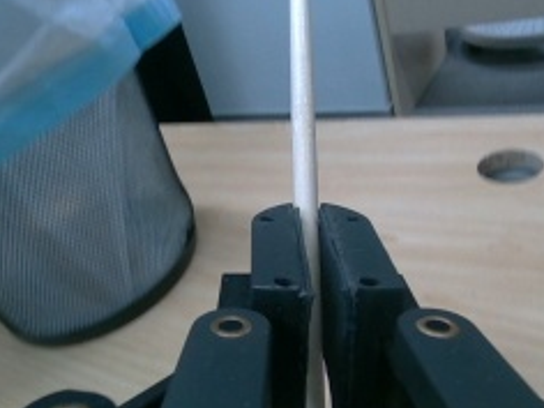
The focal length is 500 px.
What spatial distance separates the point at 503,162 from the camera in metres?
0.437

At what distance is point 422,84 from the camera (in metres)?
1.876

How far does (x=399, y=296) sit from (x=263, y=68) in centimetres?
182.2

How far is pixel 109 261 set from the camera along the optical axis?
36.5 cm

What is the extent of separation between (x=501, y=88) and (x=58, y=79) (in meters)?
1.731

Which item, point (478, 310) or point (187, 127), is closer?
point (478, 310)

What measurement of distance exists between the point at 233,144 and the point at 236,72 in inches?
53.55

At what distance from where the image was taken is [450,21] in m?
1.463

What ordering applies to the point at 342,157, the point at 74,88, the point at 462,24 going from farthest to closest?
the point at 462,24
the point at 342,157
the point at 74,88

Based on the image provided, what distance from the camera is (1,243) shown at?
335 mm

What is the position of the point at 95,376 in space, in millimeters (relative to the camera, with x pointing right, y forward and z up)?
(-128, 356, -125)

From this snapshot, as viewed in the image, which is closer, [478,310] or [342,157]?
[478,310]

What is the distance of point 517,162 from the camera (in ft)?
1.418

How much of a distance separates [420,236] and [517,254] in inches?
2.70

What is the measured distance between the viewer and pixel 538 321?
293mm

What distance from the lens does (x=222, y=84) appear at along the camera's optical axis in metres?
1.958

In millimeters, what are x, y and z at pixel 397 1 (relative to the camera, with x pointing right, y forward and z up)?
(370, 1496, 599)

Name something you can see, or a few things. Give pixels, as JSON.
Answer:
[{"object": "chopstick", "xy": [303, 88]}]
